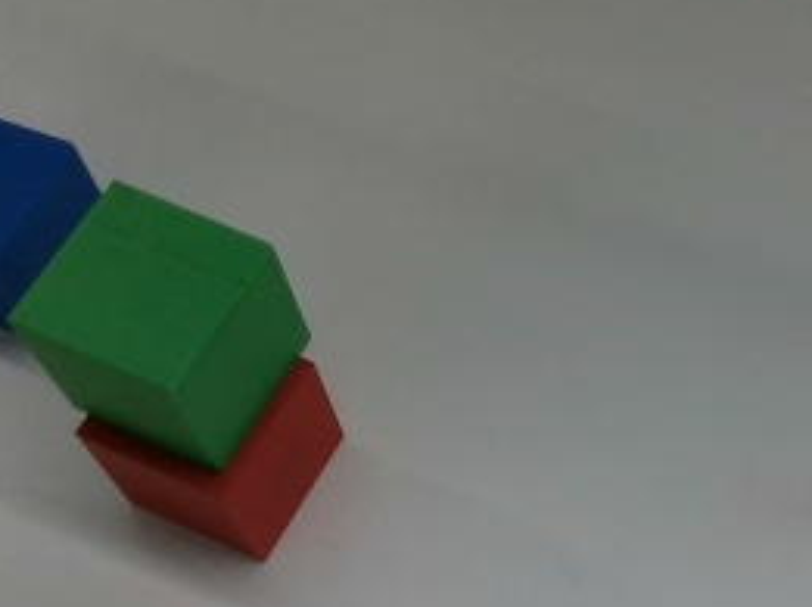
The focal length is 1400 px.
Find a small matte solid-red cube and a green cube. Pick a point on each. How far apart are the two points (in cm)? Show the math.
Small matte solid-red cube: pixel (234, 502), depth ~ 41.9 cm
Green cube: pixel (157, 319), depth ~ 38.1 cm
Offset across the image ~ 5.2 cm
Depth offset = 41.9 - 38.1 = 3.8 cm
Distance = sqrt(offset across the image**2 + depth offset**2) = sqrt(5.2**2 + 3.8**2) = 6.4 cm
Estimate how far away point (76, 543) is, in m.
0.449
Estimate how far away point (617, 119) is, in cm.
52.8
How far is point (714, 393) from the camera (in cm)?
47.3
